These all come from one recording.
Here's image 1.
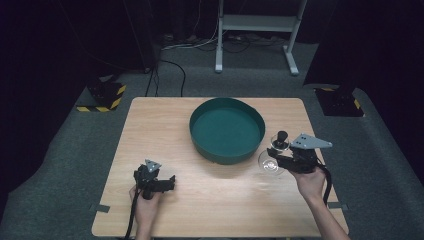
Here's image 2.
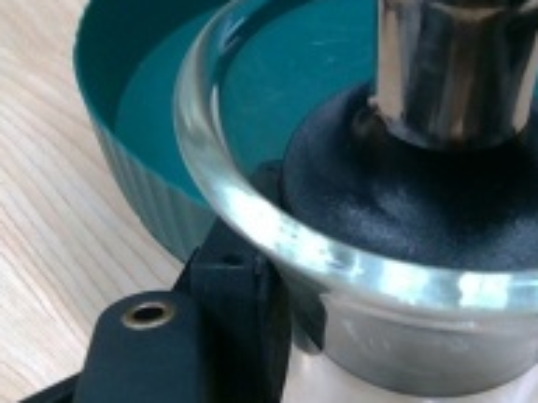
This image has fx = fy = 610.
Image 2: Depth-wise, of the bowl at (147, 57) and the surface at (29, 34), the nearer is the bowl at (147, 57).
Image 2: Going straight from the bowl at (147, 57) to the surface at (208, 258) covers 30.8 centimetres.
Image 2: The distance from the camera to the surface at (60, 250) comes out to 32.3 centimetres.
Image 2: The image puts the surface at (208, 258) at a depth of 7.9 centimetres.
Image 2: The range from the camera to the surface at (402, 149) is 6.9 centimetres.
